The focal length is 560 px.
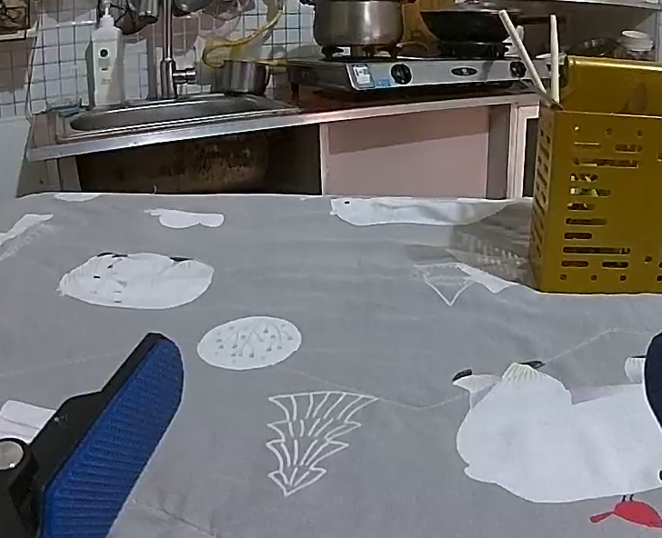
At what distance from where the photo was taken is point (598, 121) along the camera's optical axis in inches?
12.95

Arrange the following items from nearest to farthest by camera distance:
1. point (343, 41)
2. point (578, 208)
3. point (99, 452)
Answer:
point (99, 452) → point (578, 208) → point (343, 41)

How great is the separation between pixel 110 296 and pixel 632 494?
0.34 meters

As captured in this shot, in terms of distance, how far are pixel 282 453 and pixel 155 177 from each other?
0.98 m

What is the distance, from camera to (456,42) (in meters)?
1.57

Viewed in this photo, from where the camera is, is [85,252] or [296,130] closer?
[85,252]

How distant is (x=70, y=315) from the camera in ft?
1.16

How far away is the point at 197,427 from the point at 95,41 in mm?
1388

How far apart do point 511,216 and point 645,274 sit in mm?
170

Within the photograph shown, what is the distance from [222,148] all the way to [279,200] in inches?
26.29

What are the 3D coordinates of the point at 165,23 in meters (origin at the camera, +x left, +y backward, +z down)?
(0.474, -1.391, -0.650)

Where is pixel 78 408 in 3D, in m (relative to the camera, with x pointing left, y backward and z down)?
(0.042, -0.085, 0.024)

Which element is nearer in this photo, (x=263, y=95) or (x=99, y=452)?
(x=99, y=452)

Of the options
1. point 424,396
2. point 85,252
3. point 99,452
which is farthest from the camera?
point 85,252

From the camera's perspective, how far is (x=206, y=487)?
22.7 cm

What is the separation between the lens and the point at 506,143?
1.48m

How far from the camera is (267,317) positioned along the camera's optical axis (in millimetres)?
362

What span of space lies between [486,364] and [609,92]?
0.799 feet

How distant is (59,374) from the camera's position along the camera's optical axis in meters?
0.30

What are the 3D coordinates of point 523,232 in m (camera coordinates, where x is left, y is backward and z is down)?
(-0.170, -0.479, -0.031)

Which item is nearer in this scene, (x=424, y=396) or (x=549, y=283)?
(x=424, y=396)

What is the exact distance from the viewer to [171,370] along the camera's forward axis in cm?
11.1

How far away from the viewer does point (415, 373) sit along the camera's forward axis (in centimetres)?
30.4
